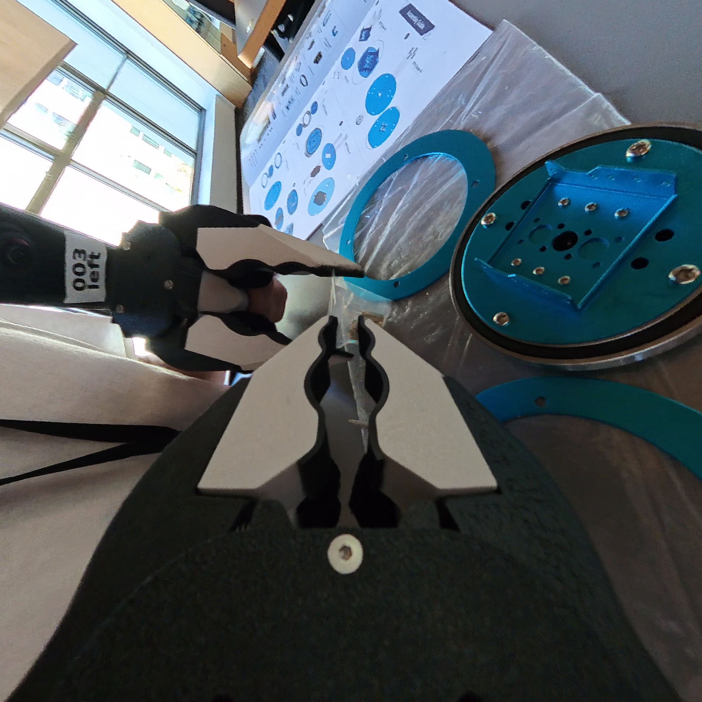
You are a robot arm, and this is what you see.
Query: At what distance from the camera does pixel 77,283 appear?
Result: Around 16.6 centimetres.
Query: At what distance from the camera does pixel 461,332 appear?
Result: Around 15.5 centimetres.
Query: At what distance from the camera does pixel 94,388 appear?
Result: Around 24.3 centimetres.
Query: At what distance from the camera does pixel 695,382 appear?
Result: Around 9.4 centimetres.
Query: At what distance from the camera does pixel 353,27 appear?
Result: Around 32.5 centimetres.
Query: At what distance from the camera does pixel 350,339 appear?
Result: Around 15.0 centimetres.
